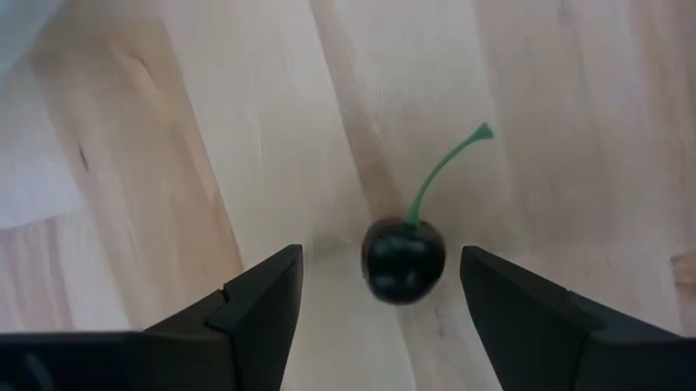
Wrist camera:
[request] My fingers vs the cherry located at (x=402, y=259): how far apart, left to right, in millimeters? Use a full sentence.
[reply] Centering the tool tip on the cherry located at (x=402, y=259) calls for a sideways translation of 7 mm to the right.
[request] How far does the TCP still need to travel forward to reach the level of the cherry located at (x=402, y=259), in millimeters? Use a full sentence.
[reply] To be level with the cherry located at (x=402, y=259), the gripper must still advance 6 mm.
